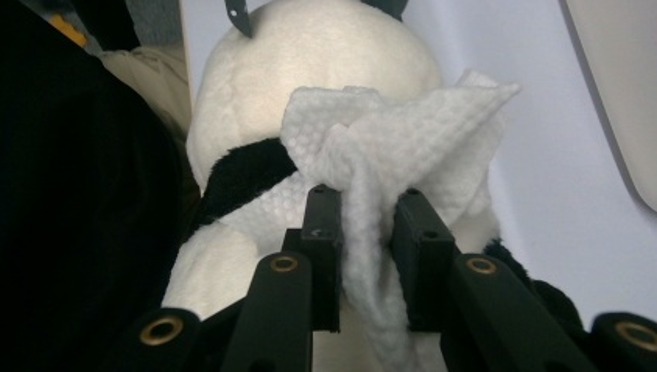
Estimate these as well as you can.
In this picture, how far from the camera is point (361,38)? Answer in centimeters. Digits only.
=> 15.3
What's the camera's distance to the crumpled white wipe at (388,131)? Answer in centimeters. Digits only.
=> 9.6
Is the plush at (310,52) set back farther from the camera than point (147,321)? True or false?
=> True.
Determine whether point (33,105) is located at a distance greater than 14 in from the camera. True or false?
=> False.
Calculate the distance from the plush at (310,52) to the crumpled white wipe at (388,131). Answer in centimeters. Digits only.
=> 7.8
